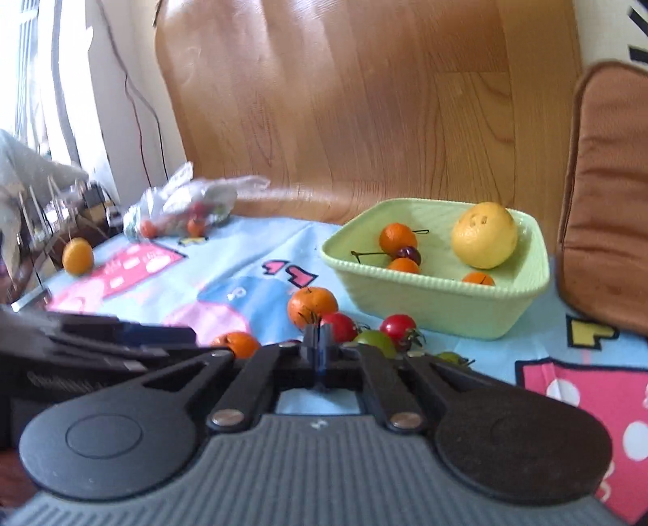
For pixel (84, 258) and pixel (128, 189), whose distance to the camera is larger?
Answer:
Pixel (128, 189).
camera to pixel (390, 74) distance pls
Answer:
~30.4 centimetres.
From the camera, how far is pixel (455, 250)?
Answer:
~26.4 centimetres.
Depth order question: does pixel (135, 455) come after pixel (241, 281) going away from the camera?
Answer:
No.
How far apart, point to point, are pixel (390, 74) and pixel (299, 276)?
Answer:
~26.1 centimetres.
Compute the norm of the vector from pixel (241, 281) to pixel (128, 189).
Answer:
~60.5 centimetres.
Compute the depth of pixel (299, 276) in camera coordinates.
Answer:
~30.5 centimetres.
